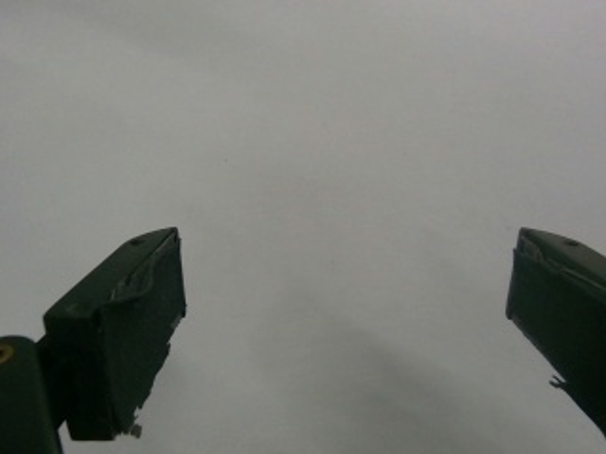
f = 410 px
The camera's distance to the surface at (358, 299) comes out to 5.6 inches.
Taking depth into account, the surface at (353, 243) and the surface at (358, 299) are 0.9 inches apart.
For the surface at (320, 388) versus the surface at (423, 222), closer to the camera is the surface at (320, 388).
